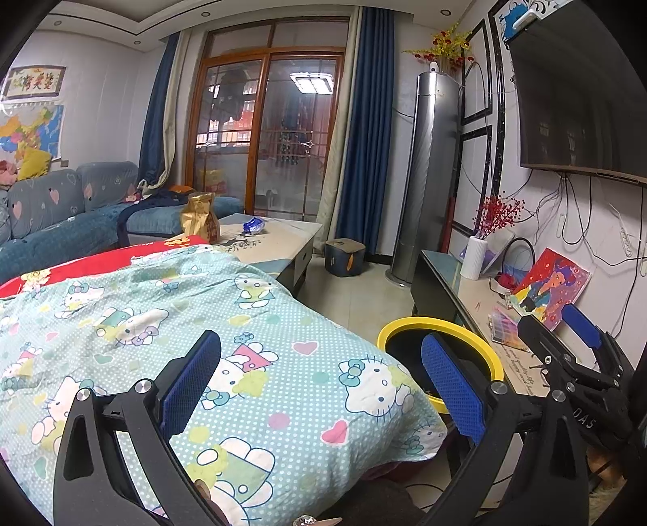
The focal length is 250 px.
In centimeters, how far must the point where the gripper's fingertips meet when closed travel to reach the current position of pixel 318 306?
142.2

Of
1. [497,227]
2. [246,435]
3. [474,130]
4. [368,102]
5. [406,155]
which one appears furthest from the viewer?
[406,155]

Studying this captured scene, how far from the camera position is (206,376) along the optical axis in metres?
0.088

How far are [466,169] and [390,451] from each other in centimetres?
196.7

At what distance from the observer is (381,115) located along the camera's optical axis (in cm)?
180.9

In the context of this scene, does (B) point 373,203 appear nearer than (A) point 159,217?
No

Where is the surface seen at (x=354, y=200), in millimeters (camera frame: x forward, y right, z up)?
(2080, 283, 559)

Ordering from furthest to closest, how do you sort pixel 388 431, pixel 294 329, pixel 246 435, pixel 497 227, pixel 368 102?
pixel 368 102
pixel 497 227
pixel 294 329
pixel 388 431
pixel 246 435

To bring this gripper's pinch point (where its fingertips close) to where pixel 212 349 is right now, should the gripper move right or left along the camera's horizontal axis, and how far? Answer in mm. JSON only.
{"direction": "left", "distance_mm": 47}

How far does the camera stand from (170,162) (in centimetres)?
213.8

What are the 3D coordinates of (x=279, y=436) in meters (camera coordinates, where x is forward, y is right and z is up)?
(0.189, -0.039, -0.159)

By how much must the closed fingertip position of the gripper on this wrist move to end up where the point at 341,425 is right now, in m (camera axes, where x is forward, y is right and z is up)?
(0.079, 0.020, -0.123)

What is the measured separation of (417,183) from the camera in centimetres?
172.2

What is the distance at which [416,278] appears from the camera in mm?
1406

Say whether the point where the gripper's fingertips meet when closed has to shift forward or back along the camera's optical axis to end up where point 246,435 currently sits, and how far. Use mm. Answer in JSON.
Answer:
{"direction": "forward", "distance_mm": 53}

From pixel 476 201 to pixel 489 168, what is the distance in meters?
0.277

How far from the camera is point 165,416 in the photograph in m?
0.054

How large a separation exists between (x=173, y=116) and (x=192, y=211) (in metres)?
2.023

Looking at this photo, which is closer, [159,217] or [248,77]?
[159,217]

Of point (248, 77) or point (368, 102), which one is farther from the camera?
point (248, 77)

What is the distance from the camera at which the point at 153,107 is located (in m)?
1.862

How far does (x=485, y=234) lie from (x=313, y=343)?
1057 mm

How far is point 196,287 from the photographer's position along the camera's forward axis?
0.404m

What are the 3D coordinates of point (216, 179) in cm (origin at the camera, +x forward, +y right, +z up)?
(254.2, -120.5, 98.7)

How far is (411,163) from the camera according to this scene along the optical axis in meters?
1.726

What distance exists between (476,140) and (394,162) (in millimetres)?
801

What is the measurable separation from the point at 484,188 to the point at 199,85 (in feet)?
10.040
